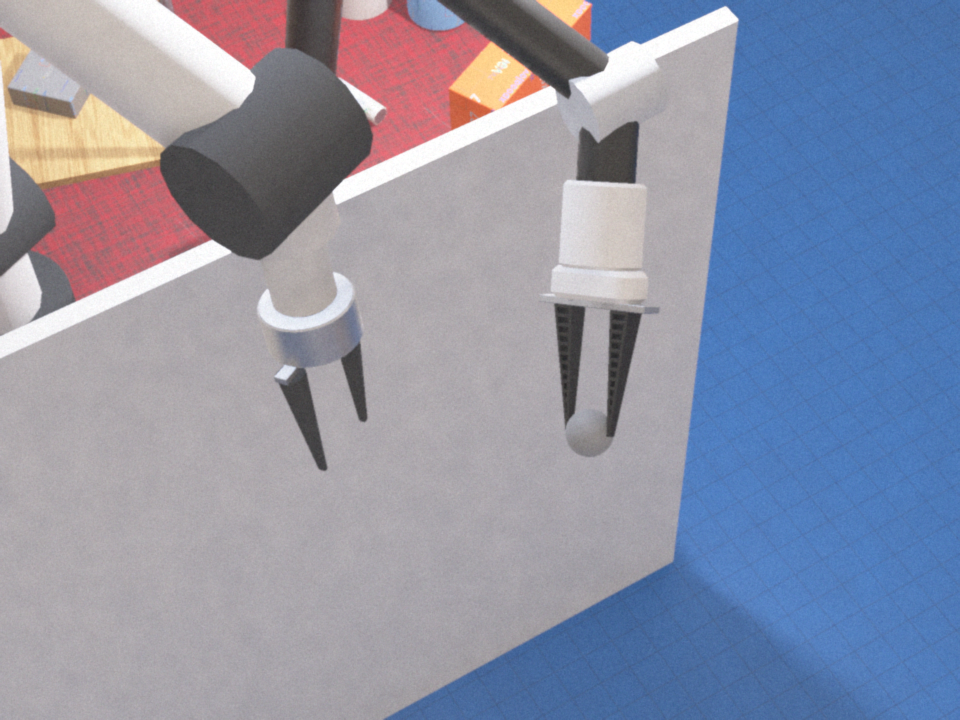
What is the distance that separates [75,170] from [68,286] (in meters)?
0.175

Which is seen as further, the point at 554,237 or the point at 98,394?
the point at 554,237

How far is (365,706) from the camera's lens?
2.401 metres

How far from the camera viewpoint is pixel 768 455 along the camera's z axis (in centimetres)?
267.2

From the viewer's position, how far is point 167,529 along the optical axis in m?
1.856

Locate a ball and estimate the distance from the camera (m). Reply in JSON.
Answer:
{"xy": [588, 433], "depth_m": 1.534}

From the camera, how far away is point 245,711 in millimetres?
2234

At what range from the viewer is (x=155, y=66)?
53.66 inches

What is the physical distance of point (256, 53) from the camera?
2129 millimetres

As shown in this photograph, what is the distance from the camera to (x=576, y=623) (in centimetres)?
253.0

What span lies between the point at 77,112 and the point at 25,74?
0.233ft

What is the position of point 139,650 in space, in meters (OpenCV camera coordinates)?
(-0.361, 0.308, 2.000)

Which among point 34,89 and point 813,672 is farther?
point 813,672

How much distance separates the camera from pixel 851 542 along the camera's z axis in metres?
2.589

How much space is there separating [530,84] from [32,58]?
23.55 inches

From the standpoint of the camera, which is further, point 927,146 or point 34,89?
point 927,146

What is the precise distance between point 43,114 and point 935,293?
4.576ft

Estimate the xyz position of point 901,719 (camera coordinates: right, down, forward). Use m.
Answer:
(0.545, 0.464, 2.439)
